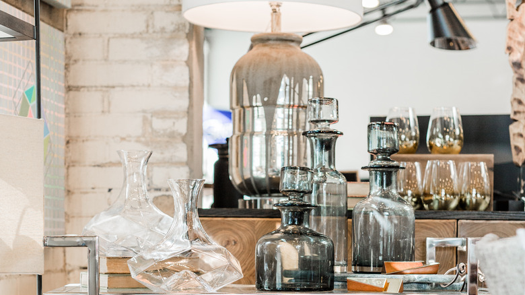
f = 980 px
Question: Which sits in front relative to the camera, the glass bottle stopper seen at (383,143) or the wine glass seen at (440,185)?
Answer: glass bottle stopper

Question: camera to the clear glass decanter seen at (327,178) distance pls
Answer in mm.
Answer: 1801

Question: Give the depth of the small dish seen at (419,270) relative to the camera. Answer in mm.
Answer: 1713

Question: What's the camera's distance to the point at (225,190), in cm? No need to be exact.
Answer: 309

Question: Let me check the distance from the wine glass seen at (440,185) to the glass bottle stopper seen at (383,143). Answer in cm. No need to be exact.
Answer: 92

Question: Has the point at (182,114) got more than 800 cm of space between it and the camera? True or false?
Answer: false

